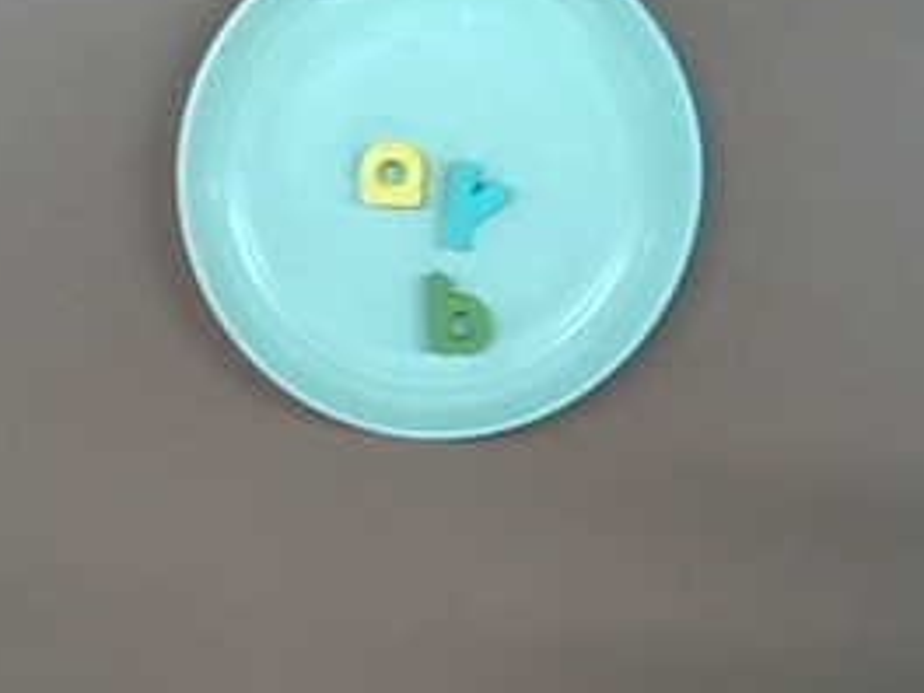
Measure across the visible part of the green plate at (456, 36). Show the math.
Actual size ≈ 19.9 cm
Opposite edges: (180, 175), (701, 175)
Size in the image = 701 - 180 = 521 px
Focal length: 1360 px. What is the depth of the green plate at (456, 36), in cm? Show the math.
Depth = focal length · actual size / size in the image = 1360 · 19.9 / 521 = 51.9 cm
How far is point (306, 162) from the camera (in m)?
0.53
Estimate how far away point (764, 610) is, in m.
0.57
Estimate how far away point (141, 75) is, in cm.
53.6
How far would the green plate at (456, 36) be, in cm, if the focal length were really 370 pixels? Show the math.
Depth = focal length · actual size / size in the image = 370 · 19.9 / 521 = 14.1 cm
